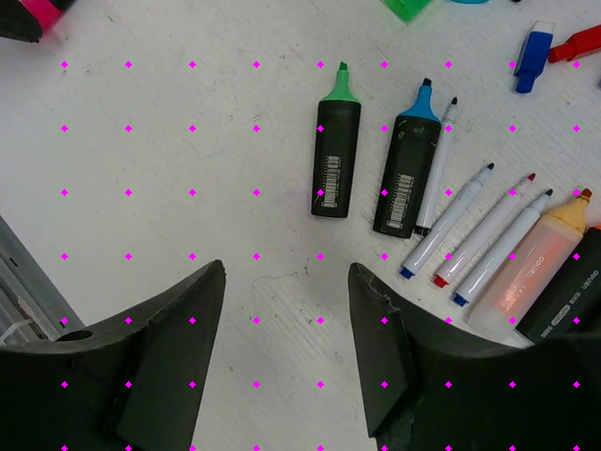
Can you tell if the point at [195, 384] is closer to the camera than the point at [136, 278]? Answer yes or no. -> Yes.
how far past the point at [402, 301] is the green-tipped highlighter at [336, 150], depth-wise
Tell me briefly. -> 12.7 cm farther.
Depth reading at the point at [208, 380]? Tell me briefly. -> About 25.8 cm.
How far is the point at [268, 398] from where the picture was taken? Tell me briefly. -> It's roughly 25.0 cm from the lens.
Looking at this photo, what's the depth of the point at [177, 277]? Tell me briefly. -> Close to 26.4 cm.
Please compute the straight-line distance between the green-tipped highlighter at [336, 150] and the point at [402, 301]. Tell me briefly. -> Around 14.5 cm.
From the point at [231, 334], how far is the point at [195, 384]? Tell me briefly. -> Looks like 14.6 cm.
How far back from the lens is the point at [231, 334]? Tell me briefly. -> It's roughly 25.5 cm from the lens.
